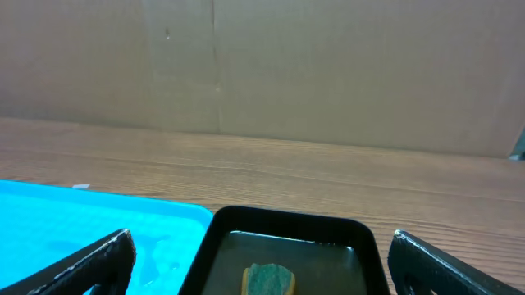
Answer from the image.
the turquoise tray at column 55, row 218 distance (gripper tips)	15.8 inches
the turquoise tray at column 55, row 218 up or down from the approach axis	down
